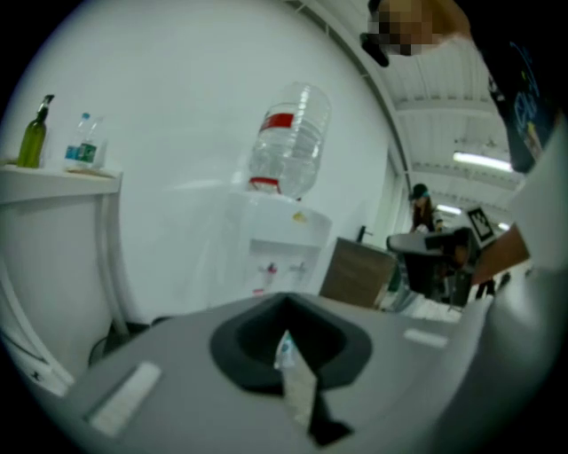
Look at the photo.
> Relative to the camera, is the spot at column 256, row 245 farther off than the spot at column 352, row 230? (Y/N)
N
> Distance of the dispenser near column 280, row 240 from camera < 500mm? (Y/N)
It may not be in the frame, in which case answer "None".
Y
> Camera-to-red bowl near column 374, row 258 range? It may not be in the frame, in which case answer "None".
None
